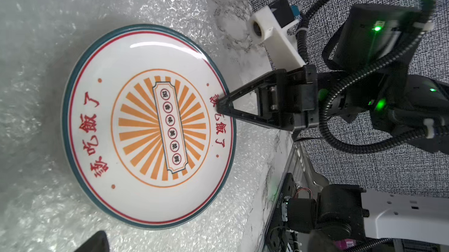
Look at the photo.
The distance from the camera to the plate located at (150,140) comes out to 20.5cm.
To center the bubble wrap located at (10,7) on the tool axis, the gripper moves 13.6cm left and 9.3cm up.
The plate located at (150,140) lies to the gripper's left.
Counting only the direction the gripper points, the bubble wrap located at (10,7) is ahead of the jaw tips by 10.1cm.
